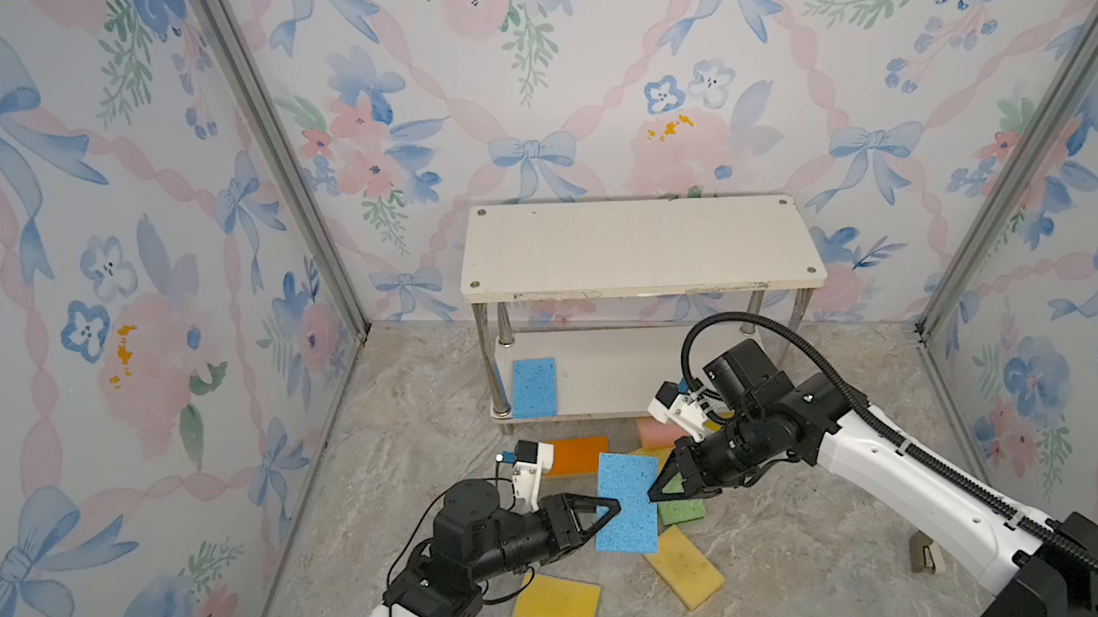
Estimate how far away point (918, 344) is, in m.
1.234
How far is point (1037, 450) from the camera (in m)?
0.958
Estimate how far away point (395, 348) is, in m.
1.201
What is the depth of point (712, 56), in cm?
87.2
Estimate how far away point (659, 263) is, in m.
0.823
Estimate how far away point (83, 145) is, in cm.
60.0
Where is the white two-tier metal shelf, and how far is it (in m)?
(691, 242), 0.856 m
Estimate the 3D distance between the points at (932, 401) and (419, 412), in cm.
95.6
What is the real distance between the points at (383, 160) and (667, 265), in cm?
52.7
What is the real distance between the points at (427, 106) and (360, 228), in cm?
28.0
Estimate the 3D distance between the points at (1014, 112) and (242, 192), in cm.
118.8
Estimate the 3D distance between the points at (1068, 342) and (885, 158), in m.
0.406
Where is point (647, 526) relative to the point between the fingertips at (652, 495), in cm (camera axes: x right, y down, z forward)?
-0.7, 3.5, -1.8
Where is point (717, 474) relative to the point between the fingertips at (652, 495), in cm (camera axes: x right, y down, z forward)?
6.9, -3.8, -7.3
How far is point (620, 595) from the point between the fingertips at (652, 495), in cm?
22.1
